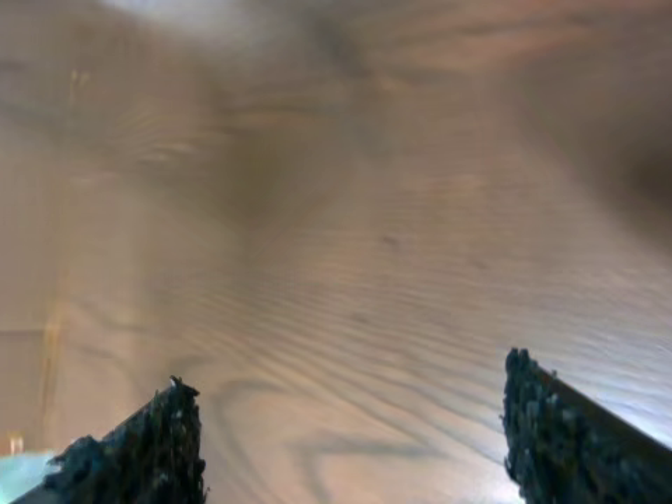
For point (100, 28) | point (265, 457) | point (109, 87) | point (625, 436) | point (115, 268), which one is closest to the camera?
point (625, 436)

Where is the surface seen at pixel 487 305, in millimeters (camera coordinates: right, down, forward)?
(65, 23, 195)

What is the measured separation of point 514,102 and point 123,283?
1.646ft

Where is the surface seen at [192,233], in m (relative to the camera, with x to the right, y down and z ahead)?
(-0.132, -0.017, 0.417)

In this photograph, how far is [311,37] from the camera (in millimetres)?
304

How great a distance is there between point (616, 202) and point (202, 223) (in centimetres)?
32.7

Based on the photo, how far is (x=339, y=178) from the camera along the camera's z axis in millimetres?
273

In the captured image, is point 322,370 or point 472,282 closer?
point 472,282

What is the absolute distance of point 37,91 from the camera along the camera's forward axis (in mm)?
762

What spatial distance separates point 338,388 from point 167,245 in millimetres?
277

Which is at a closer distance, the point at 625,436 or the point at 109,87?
the point at 625,436

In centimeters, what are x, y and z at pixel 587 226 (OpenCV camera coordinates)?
(9.3, -1.0, 16.8)

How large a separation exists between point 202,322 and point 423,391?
234 millimetres

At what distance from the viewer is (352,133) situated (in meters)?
0.267

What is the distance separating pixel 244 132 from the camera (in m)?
0.360

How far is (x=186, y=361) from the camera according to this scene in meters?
0.409

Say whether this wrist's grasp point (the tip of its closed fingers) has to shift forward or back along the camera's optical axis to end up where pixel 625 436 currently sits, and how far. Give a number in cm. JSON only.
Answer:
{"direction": "back", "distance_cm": 3.2}

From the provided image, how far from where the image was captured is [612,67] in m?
0.166

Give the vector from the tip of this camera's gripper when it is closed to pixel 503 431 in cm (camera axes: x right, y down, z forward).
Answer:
(3.1, -0.1, -1.2)

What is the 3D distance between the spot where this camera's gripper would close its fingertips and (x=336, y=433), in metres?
0.177

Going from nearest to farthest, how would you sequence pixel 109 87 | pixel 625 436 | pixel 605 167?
1. pixel 625 436
2. pixel 605 167
3. pixel 109 87

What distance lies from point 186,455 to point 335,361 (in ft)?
0.565

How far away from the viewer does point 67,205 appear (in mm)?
804

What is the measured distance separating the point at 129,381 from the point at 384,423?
15.13 inches

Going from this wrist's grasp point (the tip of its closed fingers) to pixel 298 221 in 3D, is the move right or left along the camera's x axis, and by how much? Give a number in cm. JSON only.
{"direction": "left", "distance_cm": 2.4}

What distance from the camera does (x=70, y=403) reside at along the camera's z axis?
2.291ft

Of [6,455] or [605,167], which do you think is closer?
[605,167]
